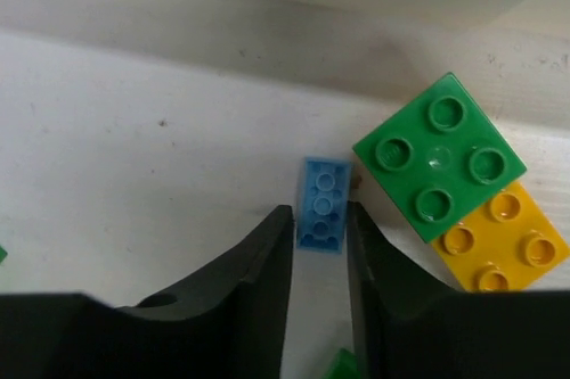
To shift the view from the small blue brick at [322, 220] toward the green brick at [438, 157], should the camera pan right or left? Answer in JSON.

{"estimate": "right"}

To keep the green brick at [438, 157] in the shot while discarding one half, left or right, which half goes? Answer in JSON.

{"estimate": "left"}

